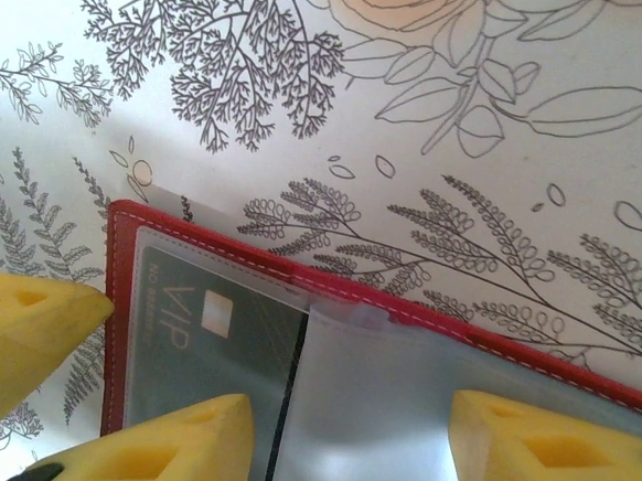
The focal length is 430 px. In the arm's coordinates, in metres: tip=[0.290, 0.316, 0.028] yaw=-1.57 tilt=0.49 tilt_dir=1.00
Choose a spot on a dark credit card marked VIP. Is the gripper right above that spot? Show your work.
Dark credit card marked VIP: at (201, 327)
Spot straight below the gripper: (368, 391)
Gap right in the picture ≈ -0.052 m
Gap up in the picture ≈ 0.008 m
Picture right, in the arm's axes = (cos(yaw), sin(yaw)) = (cos(-1.57), sin(-1.57)) = (0.001, -1.000)
Picture up, in the arm's axes = (-sin(yaw), cos(yaw)) = (1.000, 0.001)
Move = gap right * picture right + gap up * picture up = -0.052 * (0.001, -1.000) + 0.008 * (1.000, 0.001) = (0.008, 0.052) m
Target = tip + move = (0.290, 0.316) + (0.008, 0.052) = (0.298, 0.368) m
Distance to move = sqrt(0.008^2 + 0.052^2) = 0.053 m
Lined up (within 0.02 m)? 0.053 >= 0.02, so no
